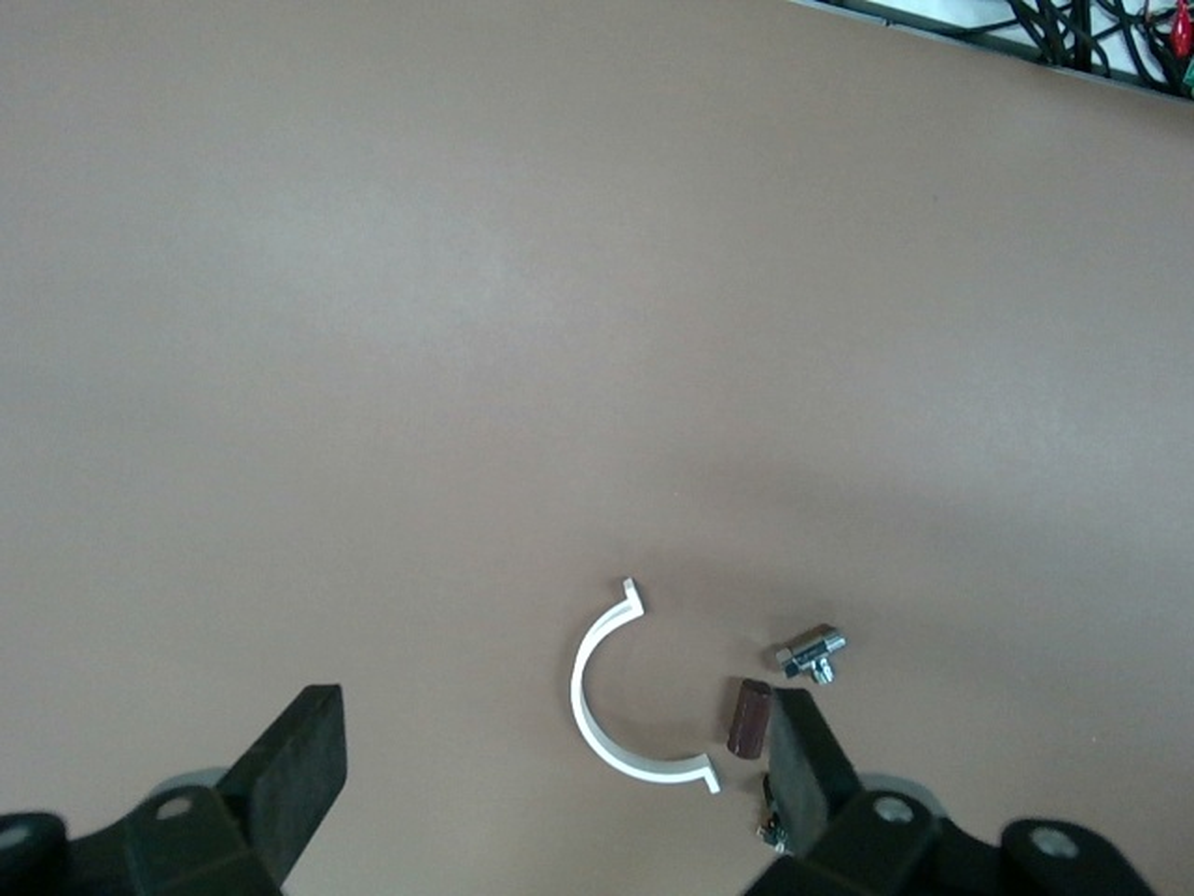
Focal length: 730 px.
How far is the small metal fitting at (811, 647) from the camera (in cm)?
62.1
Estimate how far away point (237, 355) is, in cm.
62.1
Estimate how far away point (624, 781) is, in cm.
65.2
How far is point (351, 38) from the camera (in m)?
0.586
